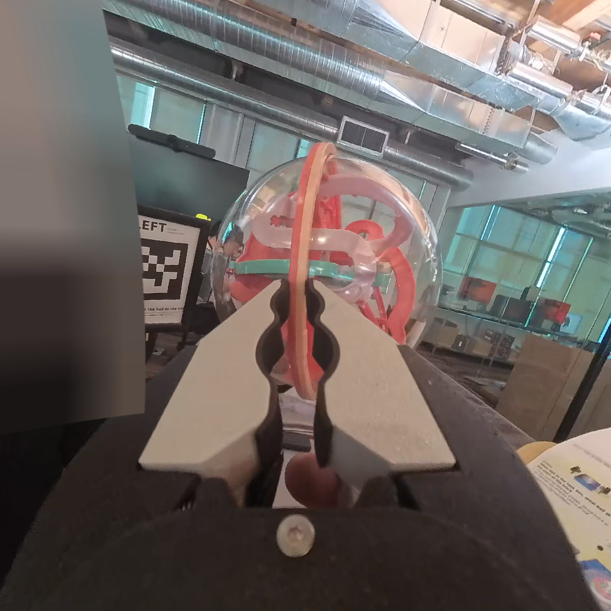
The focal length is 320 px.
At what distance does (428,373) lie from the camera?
86 mm

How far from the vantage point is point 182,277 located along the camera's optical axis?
831 mm

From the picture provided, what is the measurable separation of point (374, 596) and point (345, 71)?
3694 mm

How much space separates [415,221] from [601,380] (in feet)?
13.374

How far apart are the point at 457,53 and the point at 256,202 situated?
3185 mm

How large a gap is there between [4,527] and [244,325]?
1.016 ft

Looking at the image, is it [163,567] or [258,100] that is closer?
[163,567]

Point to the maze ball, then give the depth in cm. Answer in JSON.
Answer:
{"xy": [363, 246], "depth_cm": 15.7}

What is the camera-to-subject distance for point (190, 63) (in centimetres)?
421.6

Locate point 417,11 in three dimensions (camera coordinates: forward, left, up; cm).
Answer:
(235.3, -78.9, 208.8)

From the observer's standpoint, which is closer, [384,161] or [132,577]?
[132,577]

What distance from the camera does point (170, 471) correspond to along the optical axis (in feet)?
0.199

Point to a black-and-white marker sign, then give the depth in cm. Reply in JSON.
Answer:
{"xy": [165, 262], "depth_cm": 78.4}

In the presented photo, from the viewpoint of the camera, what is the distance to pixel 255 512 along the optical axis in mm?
52

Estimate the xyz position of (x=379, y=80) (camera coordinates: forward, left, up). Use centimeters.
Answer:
(305.2, -67.3, 208.9)

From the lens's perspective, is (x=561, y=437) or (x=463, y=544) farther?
(x=561, y=437)

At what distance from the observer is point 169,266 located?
795 mm

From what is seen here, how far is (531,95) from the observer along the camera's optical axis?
2.675 metres

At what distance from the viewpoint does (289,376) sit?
0.153 metres
